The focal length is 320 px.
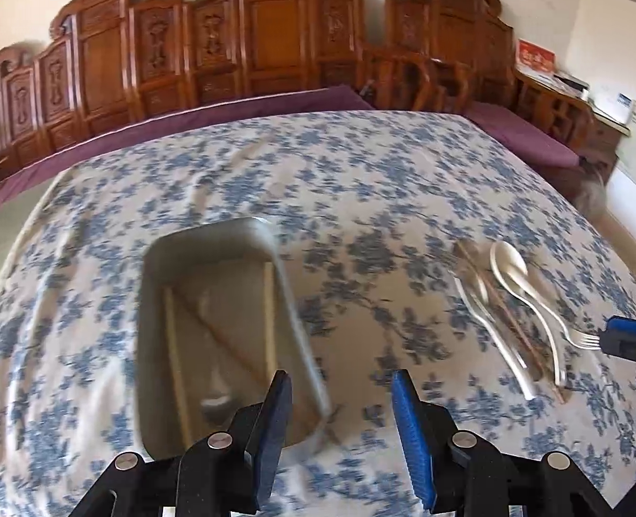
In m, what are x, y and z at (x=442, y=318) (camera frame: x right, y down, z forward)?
(0.116, 0.054, 0.281)

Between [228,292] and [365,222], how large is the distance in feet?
0.590

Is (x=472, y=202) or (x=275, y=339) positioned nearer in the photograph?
(x=275, y=339)

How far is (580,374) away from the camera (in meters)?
0.227

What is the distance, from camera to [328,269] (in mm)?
324

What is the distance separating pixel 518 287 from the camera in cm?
30.0

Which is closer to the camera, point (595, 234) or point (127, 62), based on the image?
point (595, 234)

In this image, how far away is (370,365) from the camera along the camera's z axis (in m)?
0.248

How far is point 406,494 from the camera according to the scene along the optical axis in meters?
0.171

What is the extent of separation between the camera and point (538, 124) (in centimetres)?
114.4

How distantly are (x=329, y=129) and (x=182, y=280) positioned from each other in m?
0.419

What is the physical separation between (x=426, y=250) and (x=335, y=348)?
162 mm

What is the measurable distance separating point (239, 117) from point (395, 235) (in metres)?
0.827

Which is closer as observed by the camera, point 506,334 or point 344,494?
point 344,494

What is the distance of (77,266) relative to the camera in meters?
0.333

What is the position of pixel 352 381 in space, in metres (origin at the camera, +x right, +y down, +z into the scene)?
(0.026, 0.095, 0.237)

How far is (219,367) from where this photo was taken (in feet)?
0.801

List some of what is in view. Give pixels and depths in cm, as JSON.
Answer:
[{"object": "grey metal box", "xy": [155, 278], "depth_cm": 27.4}]
